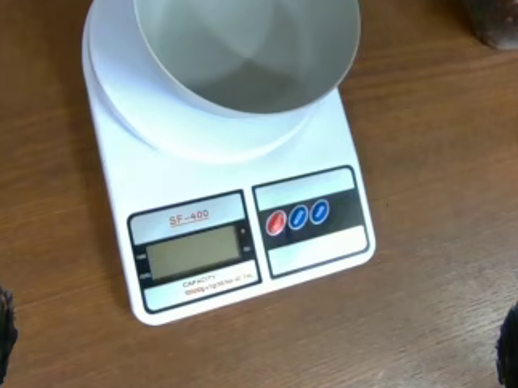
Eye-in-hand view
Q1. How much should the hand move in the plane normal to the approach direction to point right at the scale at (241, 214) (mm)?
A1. 13 left, then 100 down

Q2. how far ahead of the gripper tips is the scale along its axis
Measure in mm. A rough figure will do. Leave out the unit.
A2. 185

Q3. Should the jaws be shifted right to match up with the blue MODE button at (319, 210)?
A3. Yep.

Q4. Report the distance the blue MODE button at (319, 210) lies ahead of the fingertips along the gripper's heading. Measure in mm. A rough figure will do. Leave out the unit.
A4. 199

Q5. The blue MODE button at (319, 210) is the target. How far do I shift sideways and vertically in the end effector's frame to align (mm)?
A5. 34 right, then 107 down

